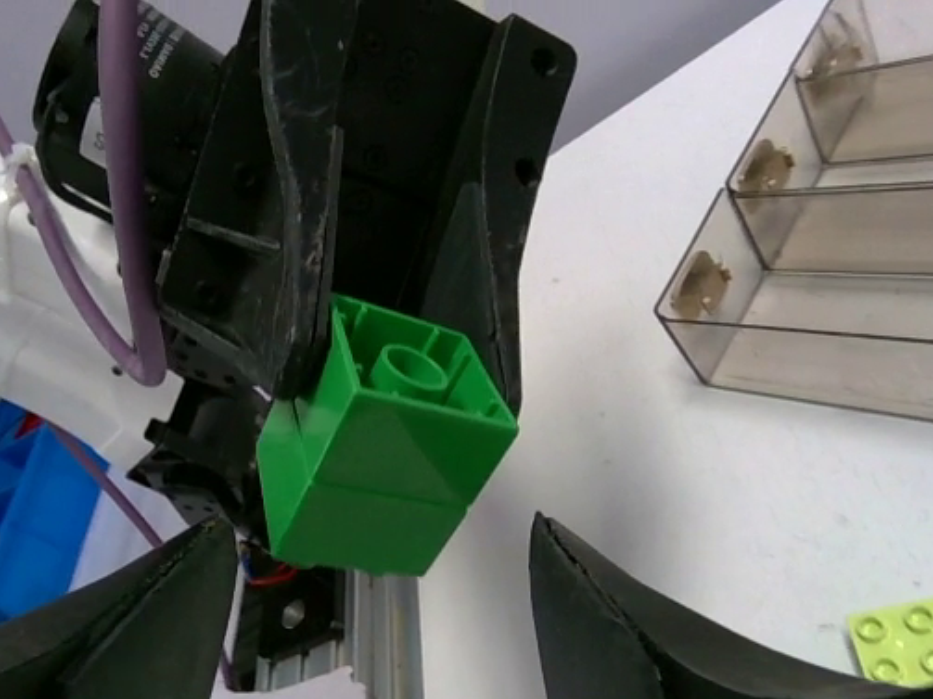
> how far left or right do the fingers have to go to be in line with the small green brick seen at (904,646)
18.3 centimeters to the right
> How far does the hand have to reach forward to get level with the small green brick seen at (904,646)?
Roughly 2.9 centimeters
